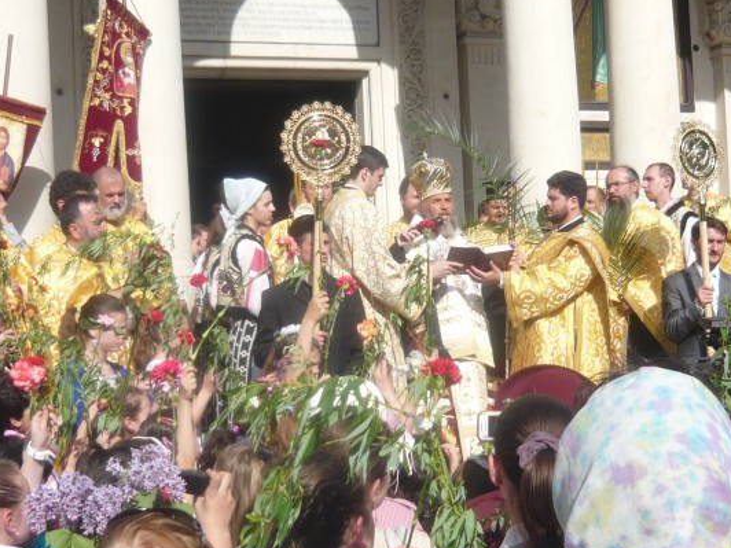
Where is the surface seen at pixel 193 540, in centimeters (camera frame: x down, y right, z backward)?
(48, -31, -246)

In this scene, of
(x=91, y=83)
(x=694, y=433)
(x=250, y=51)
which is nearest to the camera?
(x=694, y=433)

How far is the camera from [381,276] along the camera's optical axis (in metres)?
6.62

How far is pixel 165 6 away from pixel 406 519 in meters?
6.04

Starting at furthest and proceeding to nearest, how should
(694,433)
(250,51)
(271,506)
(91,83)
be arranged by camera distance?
(250,51)
(91,83)
(271,506)
(694,433)

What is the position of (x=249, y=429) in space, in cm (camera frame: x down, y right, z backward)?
(36, -27, -322)

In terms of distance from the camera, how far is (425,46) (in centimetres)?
1281

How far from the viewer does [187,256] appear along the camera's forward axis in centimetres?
870

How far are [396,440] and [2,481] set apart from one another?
4.28 ft

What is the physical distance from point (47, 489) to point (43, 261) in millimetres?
3995

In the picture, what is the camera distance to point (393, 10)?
12757 millimetres

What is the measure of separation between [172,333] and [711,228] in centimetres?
366

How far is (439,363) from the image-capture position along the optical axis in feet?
11.7

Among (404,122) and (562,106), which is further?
(404,122)

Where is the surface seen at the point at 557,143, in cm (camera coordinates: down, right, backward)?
(-92, 135, -965)

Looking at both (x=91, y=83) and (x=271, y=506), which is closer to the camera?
(x=271, y=506)

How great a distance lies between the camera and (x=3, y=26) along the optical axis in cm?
846

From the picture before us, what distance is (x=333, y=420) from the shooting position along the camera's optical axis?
2792mm

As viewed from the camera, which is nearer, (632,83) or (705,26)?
(632,83)

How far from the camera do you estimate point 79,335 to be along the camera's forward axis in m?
5.65

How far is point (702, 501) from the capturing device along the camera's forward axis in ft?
6.54

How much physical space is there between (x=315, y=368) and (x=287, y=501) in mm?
2732

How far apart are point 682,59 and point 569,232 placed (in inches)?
274
